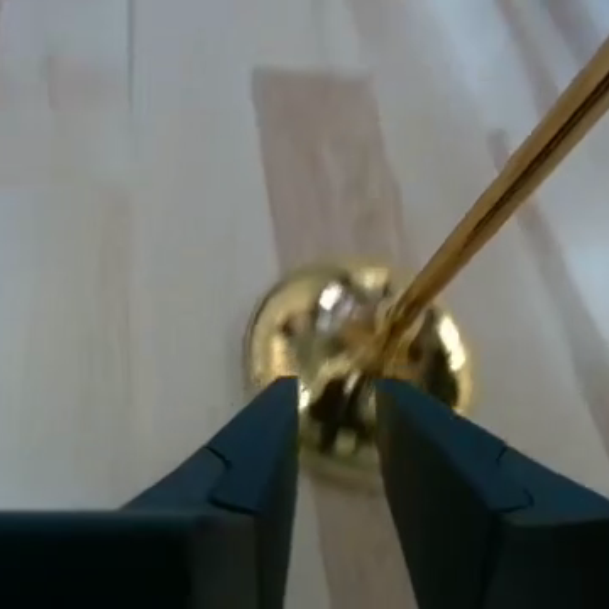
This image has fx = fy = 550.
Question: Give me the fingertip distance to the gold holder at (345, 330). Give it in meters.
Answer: 0.051 m.

